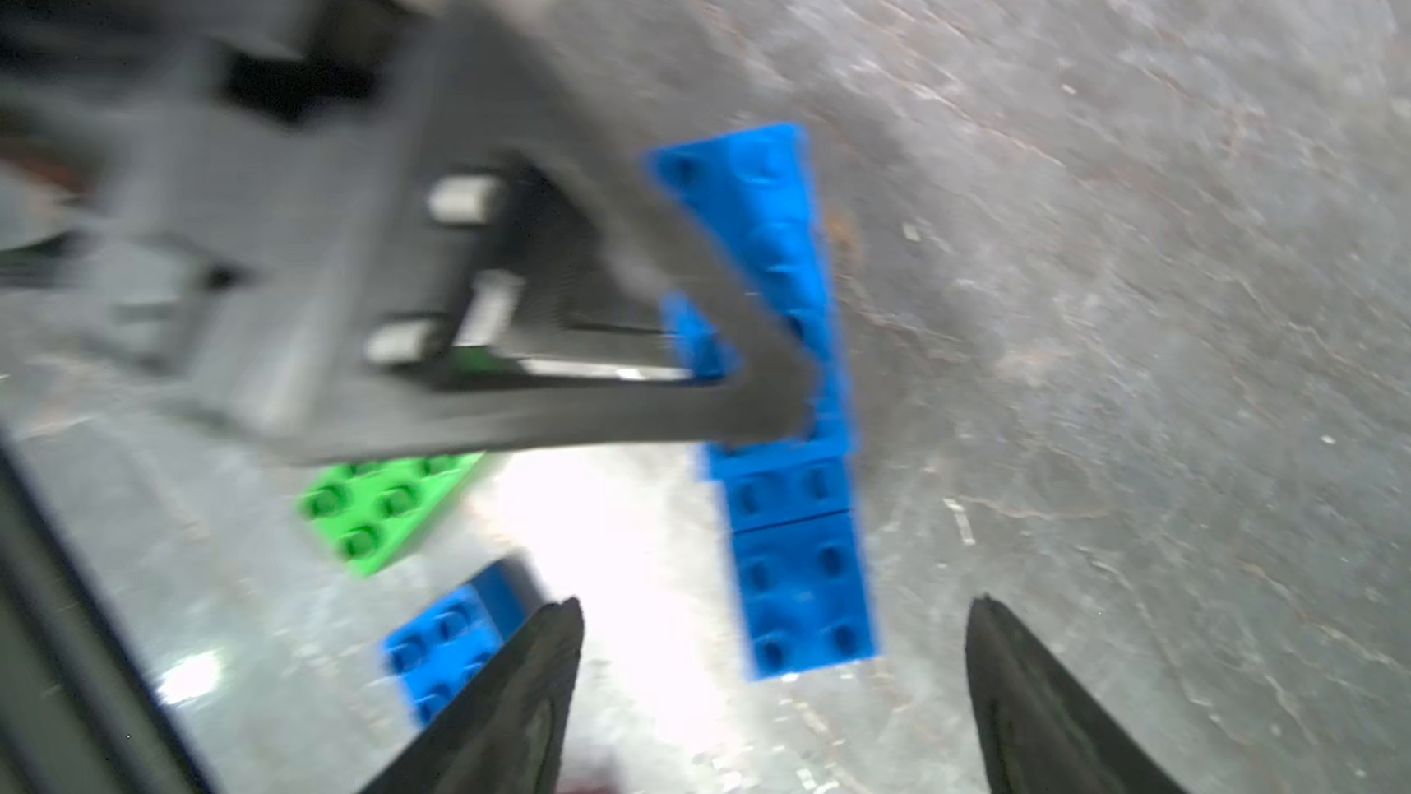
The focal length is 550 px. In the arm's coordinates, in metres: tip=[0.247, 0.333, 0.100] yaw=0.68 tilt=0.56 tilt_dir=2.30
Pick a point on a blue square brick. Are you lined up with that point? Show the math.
Blue square brick: at (798, 564)
Spot straight below the gripper: (781, 578)
Error right in the image ≈ 0.003 m
Error up in the image ≈ 0.002 m
Image right, in the arm's axes = (cos(yaw), sin(yaw)) = (cos(0.68), sin(0.68)) = (0.778, 0.629)
Image up, in the arm's axes = (-sin(yaw), cos(yaw)) = (-0.629, 0.778)
Move = error right × image right + error up × image up = 0.003 × (0.778, 0.629) + 0.002 × (-0.629, 0.778) = (0.001, 0.003) m
New position = tip + move = (0.247, 0.333) + (0.001, 0.003) = (0.248, 0.336) m
Distance to move = √(0.001² + 0.003²) = 0.003 m
Lined up (within 0.02 m)? 0.003 < 0.02, so yes
